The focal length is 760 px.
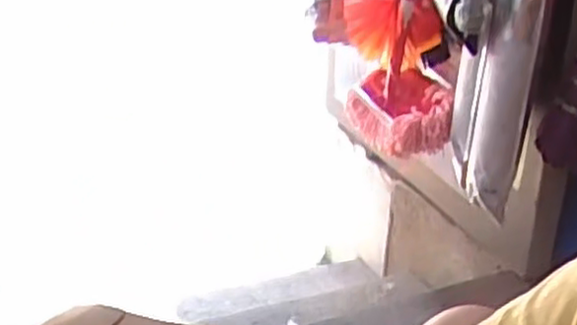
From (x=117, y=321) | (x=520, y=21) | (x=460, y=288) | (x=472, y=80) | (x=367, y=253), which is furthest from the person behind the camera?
(x=367, y=253)

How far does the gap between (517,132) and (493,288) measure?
40.2 centimetres

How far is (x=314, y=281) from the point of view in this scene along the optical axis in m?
2.318

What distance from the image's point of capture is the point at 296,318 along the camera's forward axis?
1837 mm

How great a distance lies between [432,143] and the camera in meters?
1.575

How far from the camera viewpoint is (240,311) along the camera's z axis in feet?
6.569

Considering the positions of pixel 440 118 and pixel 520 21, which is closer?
pixel 520 21

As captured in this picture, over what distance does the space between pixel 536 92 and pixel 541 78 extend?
2.9 cm

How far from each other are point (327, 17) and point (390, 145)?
315 mm

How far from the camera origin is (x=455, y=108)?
1.535 m

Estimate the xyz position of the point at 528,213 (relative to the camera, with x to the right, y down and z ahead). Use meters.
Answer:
(0.482, 0.102, 1.528)

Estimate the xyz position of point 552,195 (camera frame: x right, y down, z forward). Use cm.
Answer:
(53.5, 6.7, 153.8)

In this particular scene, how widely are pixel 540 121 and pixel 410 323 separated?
17.64 inches

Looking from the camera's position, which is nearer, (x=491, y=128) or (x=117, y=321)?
(x=117, y=321)

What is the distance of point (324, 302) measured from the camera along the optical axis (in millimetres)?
1918

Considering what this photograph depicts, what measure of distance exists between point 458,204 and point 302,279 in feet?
2.100

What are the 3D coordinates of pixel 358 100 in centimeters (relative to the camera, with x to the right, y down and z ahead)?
(16.2, -14.2, 175.4)

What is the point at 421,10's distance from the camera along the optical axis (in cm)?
155.0

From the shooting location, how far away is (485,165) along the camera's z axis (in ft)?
4.660

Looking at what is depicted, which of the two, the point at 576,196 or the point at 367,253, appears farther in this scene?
the point at 367,253

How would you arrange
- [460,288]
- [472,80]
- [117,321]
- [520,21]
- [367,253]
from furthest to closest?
[367,253]
[460,288]
[472,80]
[520,21]
[117,321]

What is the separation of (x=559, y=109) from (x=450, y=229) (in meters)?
0.587

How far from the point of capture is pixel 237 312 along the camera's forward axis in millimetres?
1995
